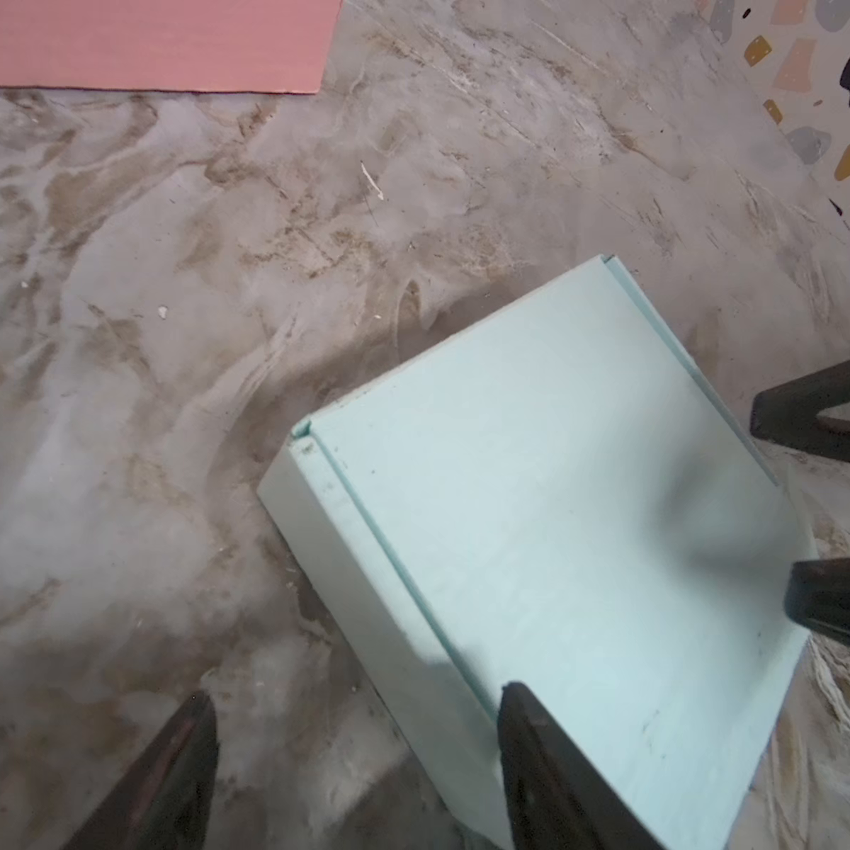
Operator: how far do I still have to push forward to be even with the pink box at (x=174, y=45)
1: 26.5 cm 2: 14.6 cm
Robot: 2
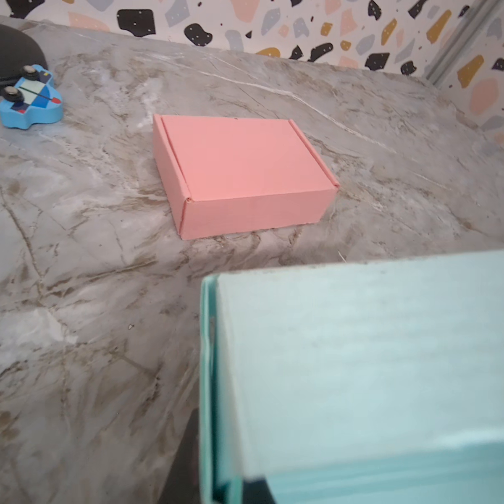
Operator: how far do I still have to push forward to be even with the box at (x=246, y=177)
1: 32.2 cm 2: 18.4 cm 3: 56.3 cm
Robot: 2
